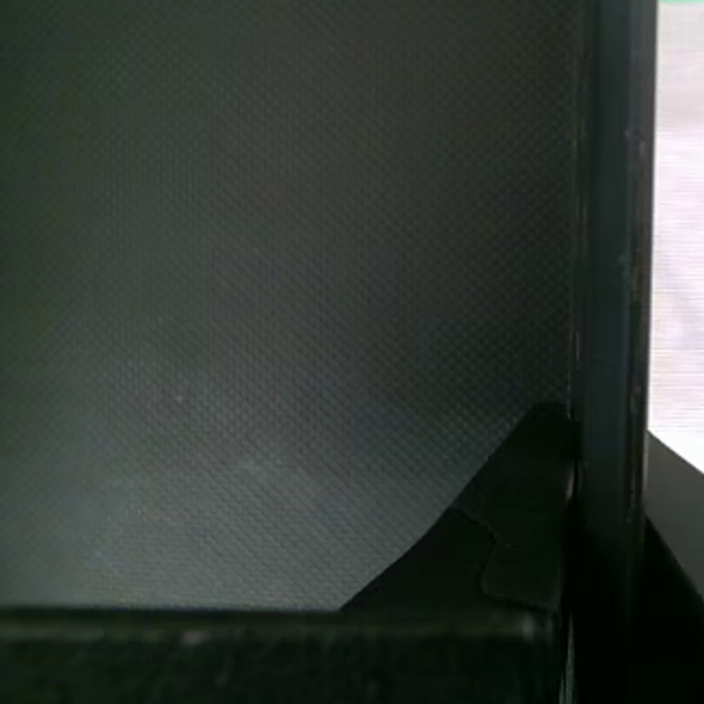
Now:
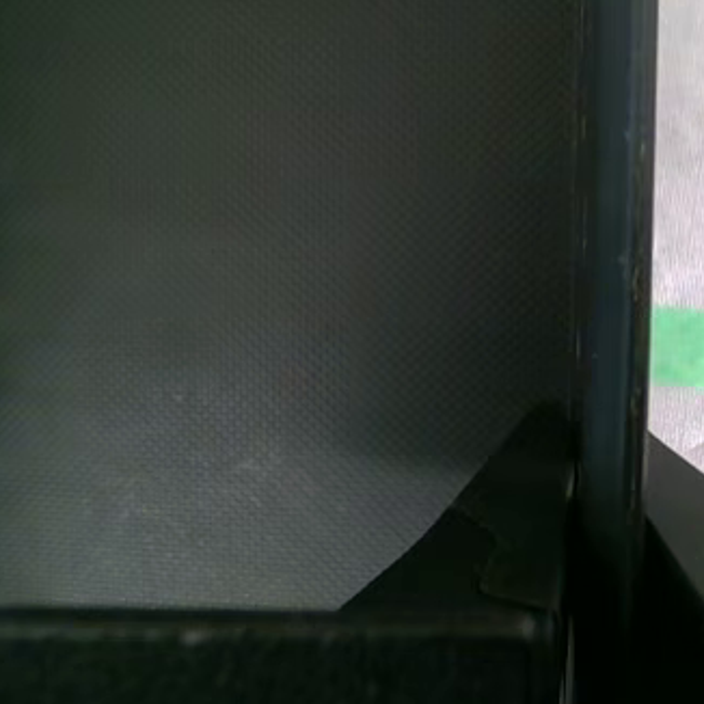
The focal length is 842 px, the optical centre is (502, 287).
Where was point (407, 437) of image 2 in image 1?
moved
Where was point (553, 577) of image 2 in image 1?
on the gripper
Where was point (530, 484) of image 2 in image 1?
on the gripper
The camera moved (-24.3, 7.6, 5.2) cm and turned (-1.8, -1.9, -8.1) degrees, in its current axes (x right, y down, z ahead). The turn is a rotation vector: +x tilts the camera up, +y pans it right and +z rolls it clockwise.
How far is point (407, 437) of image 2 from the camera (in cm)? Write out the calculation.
Match in image 1: it moved, so can't triangulate
Depth by eye ≈ 15.0 cm
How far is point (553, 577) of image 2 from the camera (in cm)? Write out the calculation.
Match in image 1: it moves with the camera, so can't triangulate
Depth by eye ≈ 6.3 cm
